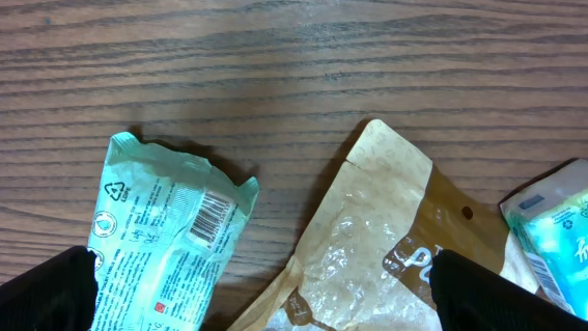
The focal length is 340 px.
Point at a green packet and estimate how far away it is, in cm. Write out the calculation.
Pixel: (173, 208)
Endpoints: (92, 225), (223, 269)
Span in the image = sqrt((223 - 92)^2 + (269 - 225)^2) = 138 px
Actual span: about 6.9 cm
Depth = focal length * actual span / span in the image = 340 * 6.9 / 138 = 17.0 cm
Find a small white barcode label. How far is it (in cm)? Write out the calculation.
Pixel: (217, 204)
Endpoints: (198, 214), (222, 225)
Span in the image = sqrt((222 - 198)^2 + (225 - 214)^2) = 26 px
Actual span: about 1.3 cm
Depth = focal length * actual span / span in the image = 340 * 1.3 / 26 = 17.0 cm
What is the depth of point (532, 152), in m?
0.186
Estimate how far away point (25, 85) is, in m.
0.175
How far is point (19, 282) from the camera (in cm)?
7.0
